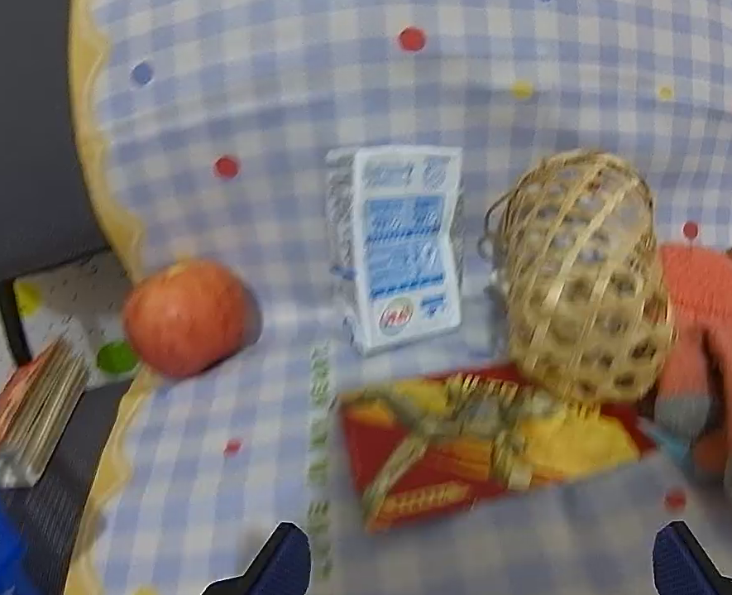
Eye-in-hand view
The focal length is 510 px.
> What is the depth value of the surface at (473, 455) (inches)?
7.8 in.
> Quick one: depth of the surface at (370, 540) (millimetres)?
183 mm.
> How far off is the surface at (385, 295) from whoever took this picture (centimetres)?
27.3 cm.
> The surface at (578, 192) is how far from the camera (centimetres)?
23.2 cm.
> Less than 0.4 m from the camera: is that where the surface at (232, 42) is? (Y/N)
Y.
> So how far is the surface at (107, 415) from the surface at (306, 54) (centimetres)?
24.7 cm.
